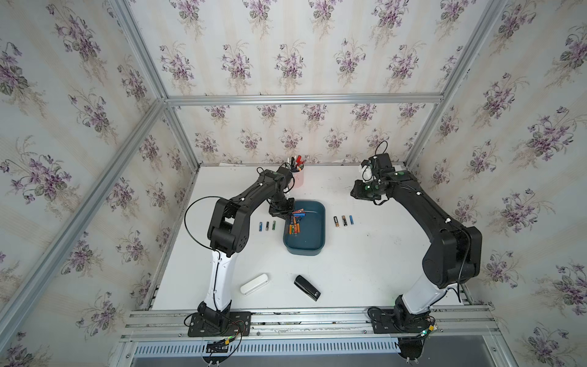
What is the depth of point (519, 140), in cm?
69.4
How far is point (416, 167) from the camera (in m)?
1.215
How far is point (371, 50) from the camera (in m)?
0.851
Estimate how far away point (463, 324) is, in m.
0.756
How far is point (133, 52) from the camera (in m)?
0.790
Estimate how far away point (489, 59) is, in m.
0.778
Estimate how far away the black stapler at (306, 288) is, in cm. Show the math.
Physical span ~ 10.4 cm
Opposite edges: (295, 278), (318, 298)
Span in the image = sqrt((318 - 295)**2 + (298 - 278)**2) = 30 px
Focal length ~ 220 px
Distance = focal length * physical span / span in the image = 220 * 10.4 / 30 = 76.3 cm
